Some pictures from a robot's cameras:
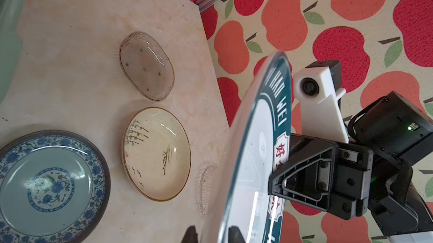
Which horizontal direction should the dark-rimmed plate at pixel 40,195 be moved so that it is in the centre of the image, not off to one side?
right

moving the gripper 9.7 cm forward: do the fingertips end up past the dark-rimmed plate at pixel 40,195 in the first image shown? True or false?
false

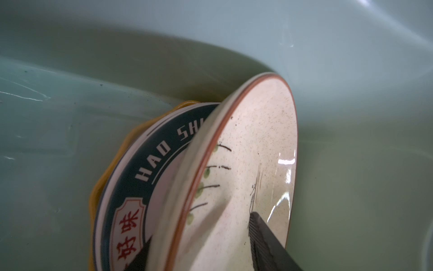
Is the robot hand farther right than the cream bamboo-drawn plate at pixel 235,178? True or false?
false

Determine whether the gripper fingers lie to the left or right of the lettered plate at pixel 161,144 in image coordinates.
right

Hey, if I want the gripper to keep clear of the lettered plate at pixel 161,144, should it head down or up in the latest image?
down

